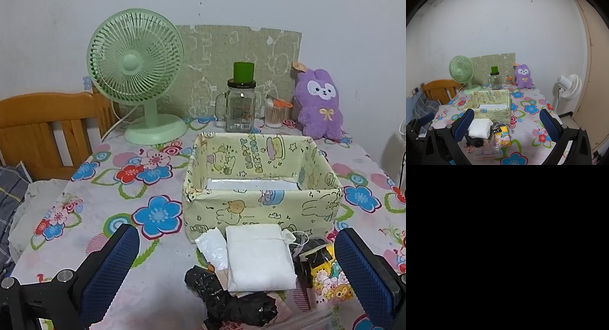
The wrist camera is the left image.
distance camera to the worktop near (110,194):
16.4 inches
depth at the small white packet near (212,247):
10.2 inches
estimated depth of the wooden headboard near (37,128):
29.1 inches
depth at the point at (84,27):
23.1 inches
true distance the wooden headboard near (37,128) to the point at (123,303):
31.2 inches
